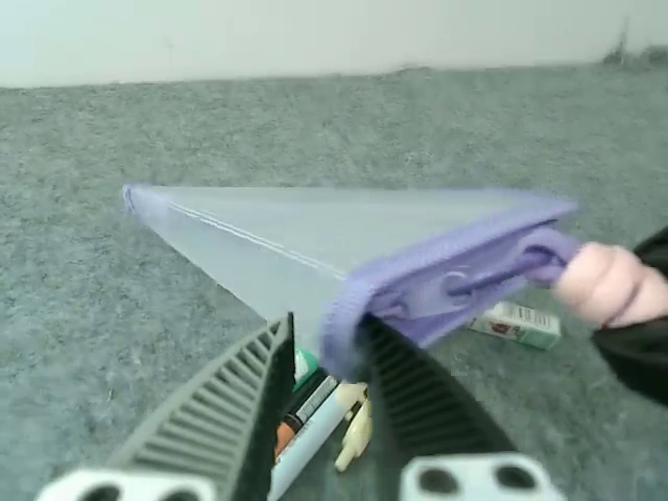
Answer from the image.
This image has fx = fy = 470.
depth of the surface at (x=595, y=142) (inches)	17.7
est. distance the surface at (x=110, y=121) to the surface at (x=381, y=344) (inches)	13.5
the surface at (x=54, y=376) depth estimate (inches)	9.0
